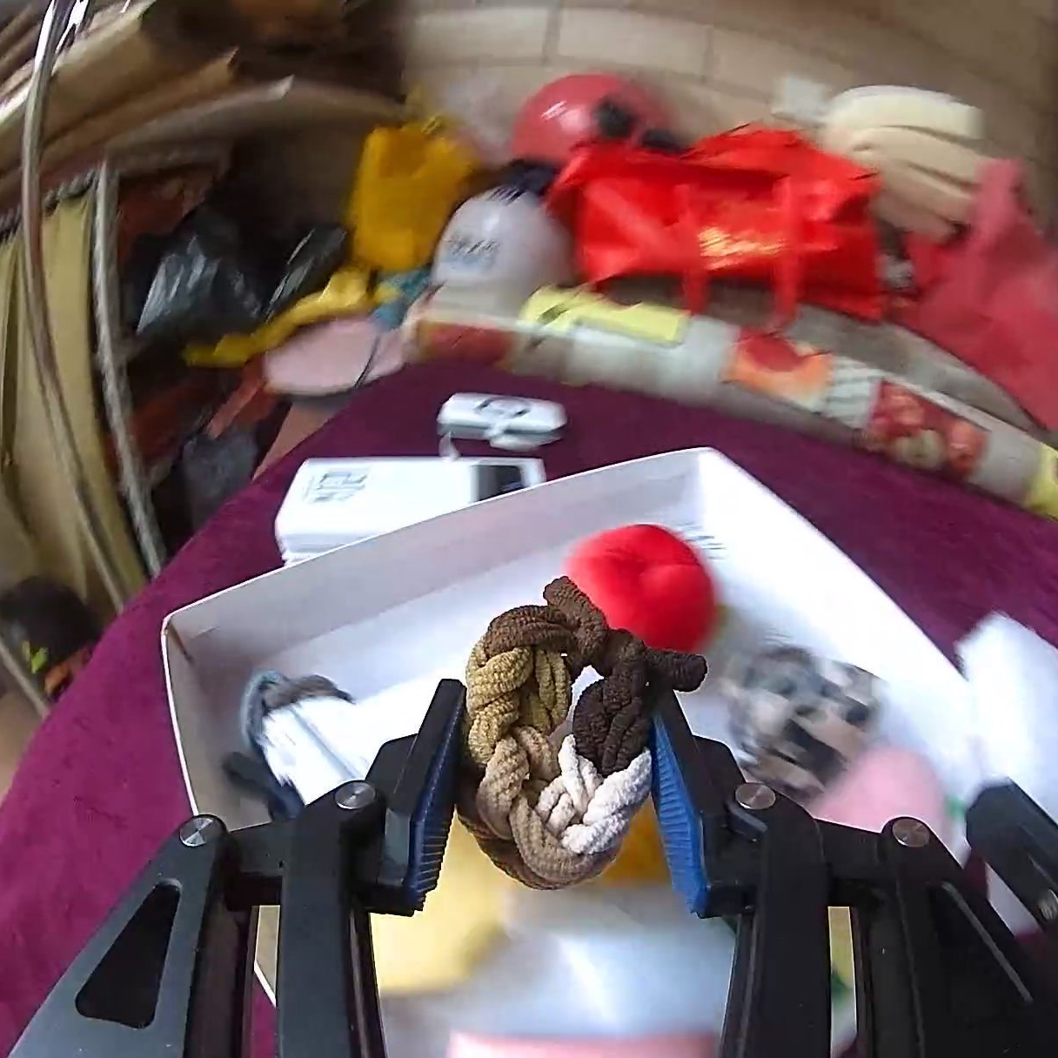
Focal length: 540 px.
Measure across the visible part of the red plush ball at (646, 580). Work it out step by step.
Physical size ≈ 6.6 cm
Endpoints: (603, 530), (705, 648)
Apparent size = √((705 - 603)² + (648 - 530)²) = 156 px
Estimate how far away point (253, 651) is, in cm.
19.6
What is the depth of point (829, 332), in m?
0.52
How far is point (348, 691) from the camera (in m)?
0.21
